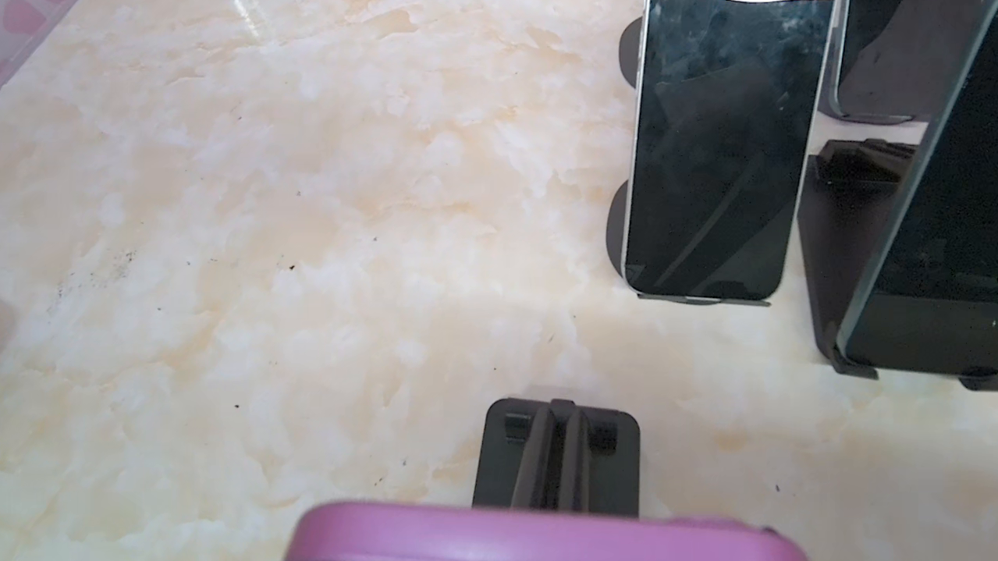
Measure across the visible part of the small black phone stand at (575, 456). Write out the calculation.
Actual size ≈ 6.9 cm
Edges: (480, 450), (638, 461)
Size in the image = sqrt((638 - 480)^2 + (461 - 450)^2) = 158 px
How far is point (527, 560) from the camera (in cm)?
6.3
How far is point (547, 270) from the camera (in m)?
0.283
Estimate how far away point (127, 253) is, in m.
0.301
